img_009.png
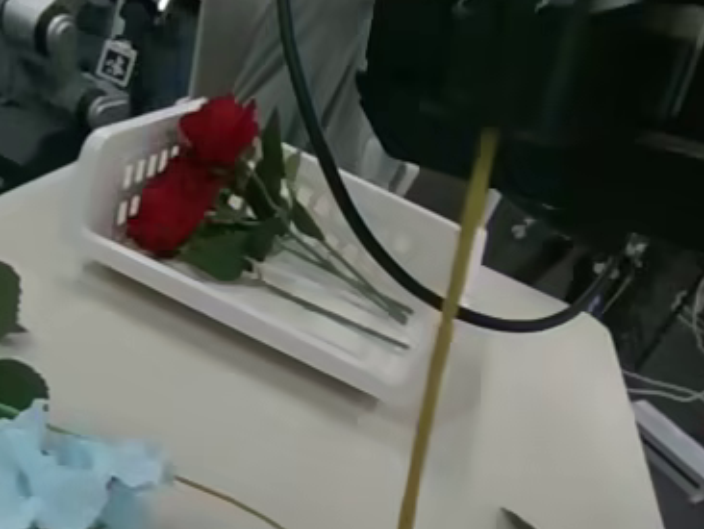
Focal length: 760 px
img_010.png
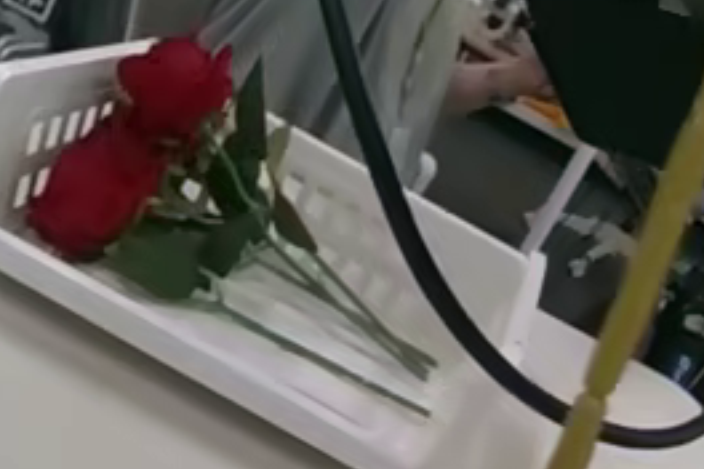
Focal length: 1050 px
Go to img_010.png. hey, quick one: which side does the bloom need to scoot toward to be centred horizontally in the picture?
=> Right.
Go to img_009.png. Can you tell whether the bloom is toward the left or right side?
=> Left.
